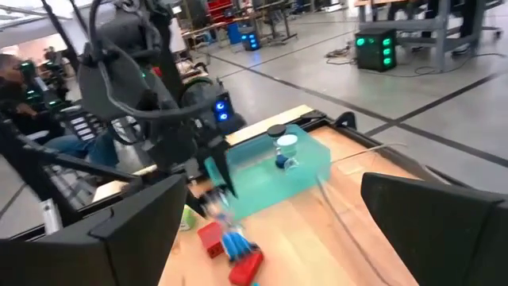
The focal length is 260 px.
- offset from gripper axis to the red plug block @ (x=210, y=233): left by 90 mm / down by 275 mm
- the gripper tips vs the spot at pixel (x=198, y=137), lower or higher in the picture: lower
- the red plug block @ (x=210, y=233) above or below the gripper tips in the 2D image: below
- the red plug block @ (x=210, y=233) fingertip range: 413 mm
